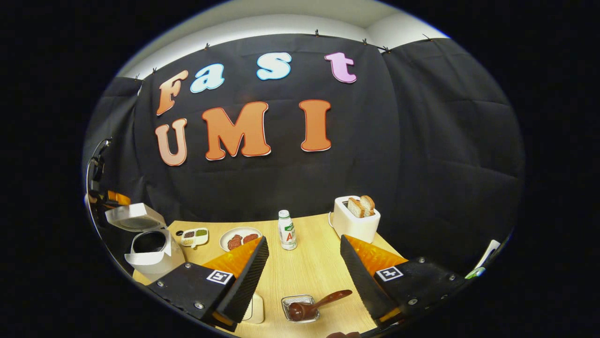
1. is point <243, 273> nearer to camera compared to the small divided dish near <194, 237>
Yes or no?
yes
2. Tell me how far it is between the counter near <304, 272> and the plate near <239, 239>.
34.0 centimeters
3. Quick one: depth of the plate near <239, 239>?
55.9 centimeters
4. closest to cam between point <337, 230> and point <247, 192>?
point <337, 230>
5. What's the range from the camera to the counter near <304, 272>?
37.7 centimeters
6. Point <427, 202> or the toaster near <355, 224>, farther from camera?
point <427, 202>
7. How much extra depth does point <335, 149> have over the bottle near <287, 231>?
27.6 centimeters
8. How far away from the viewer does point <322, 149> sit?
73.7 centimeters
